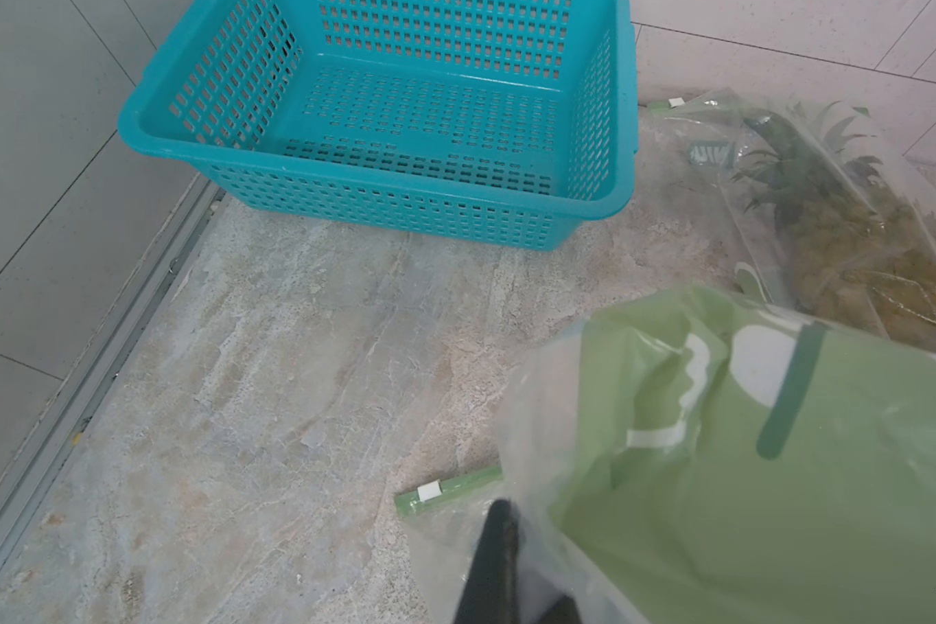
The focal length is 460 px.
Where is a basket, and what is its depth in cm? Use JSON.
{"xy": [374, 84], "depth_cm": 47.4}
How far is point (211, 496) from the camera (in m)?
0.292
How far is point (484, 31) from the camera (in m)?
0.458
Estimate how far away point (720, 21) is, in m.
0.450
